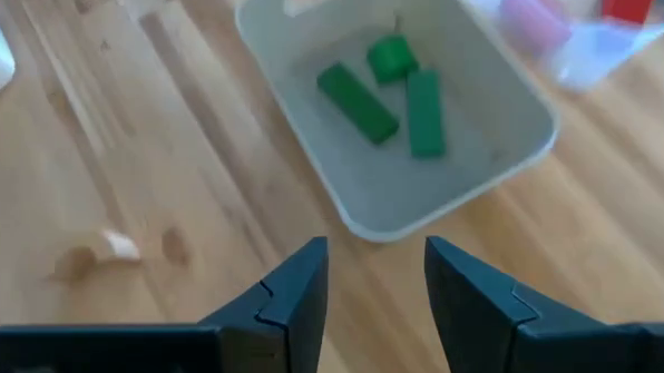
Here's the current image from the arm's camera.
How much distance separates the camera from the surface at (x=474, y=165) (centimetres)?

28.3 cm.

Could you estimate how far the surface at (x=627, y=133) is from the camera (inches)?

11.0 in.

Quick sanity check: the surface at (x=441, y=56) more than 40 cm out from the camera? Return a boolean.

False

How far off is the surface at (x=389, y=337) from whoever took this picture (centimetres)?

26.0 cm.

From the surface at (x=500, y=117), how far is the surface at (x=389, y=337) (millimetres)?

179 mm.

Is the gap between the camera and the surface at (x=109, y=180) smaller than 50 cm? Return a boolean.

True

